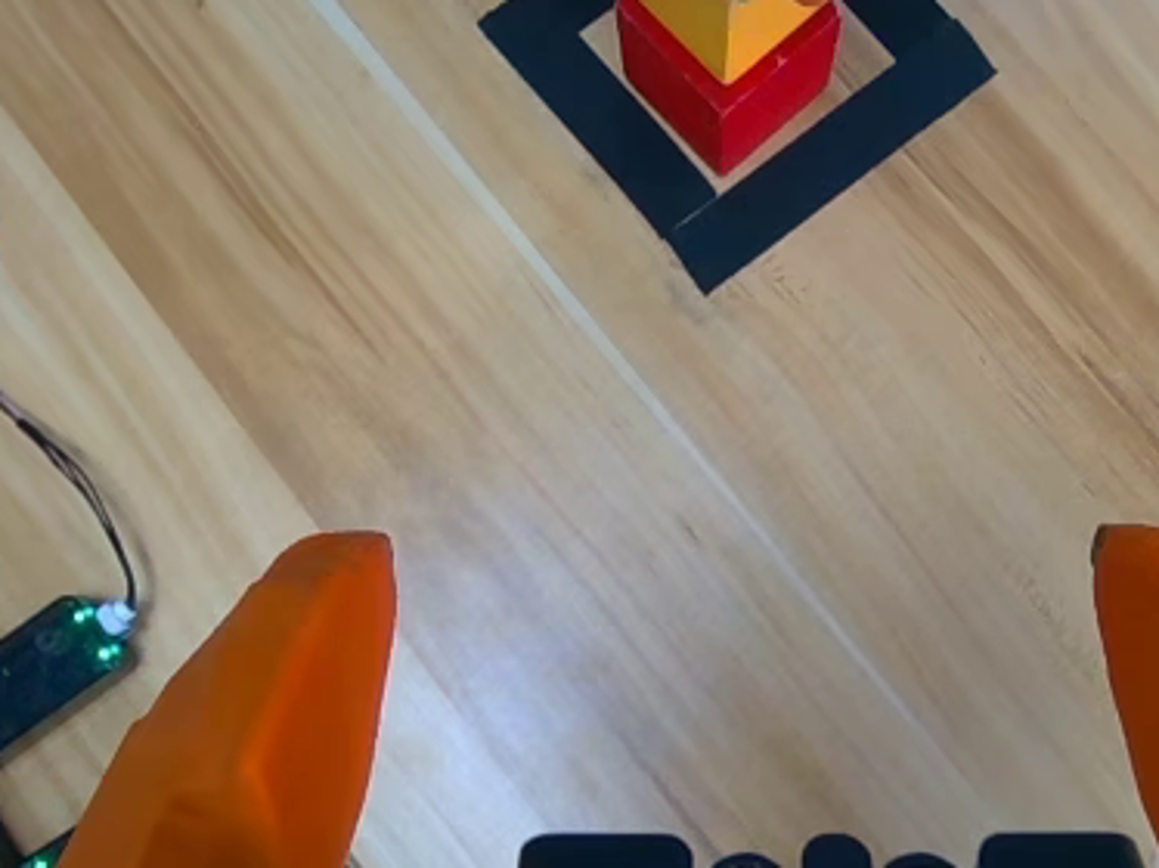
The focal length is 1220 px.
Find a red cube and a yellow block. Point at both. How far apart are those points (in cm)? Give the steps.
Red cube: pixel (720, 119), depth ≈ 30.2 cm
Yellow block: pixel (729, 29), depth ≈ 26.7 cm
Difference across the image ≈ 0.9 cm
Depth difference = 30.2 − 26.7 = 3.5 cm
Straight-line distance = √(difference across the image² + depth difference²) = √(0.9² + 3.5²) = 3.6 cm
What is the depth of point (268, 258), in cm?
33.1
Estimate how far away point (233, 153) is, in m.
0.34
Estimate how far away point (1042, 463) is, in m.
0.32
